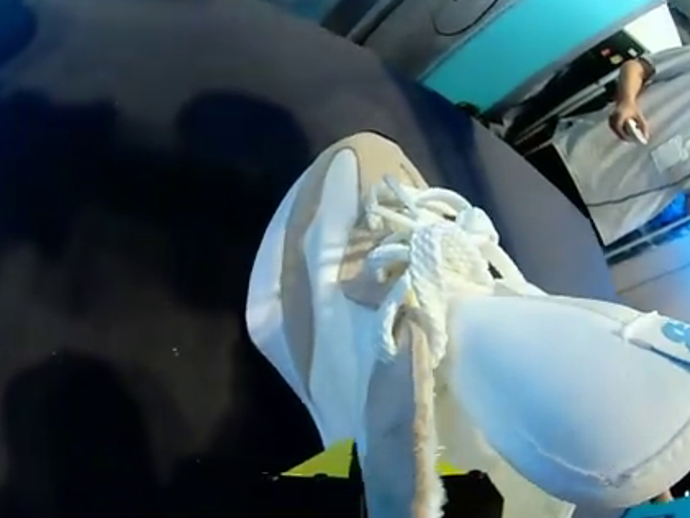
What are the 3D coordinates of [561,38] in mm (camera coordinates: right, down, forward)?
(1429, -1630, 1719)

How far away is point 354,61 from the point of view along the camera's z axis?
1.134 ft

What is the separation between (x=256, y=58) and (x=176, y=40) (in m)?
0.073

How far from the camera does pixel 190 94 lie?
20.1 centimetres

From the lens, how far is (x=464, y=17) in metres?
1.768

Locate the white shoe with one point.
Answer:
(530, 382)

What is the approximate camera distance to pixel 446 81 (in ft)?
7.412

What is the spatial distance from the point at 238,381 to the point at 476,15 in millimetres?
2459

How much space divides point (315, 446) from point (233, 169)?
0.519ft

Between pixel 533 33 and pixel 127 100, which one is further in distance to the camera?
pixel 533 33

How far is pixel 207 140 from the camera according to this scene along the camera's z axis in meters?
0.193

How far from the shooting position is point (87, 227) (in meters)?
0.133

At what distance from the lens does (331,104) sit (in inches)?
11.06

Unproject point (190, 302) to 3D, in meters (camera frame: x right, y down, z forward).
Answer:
(-0.071, 0.018, 0.149)

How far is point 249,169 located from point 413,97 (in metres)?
0.267

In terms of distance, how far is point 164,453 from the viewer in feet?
0.365

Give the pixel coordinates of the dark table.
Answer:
(54, 264)

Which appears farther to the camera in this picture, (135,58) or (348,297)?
(135,58)
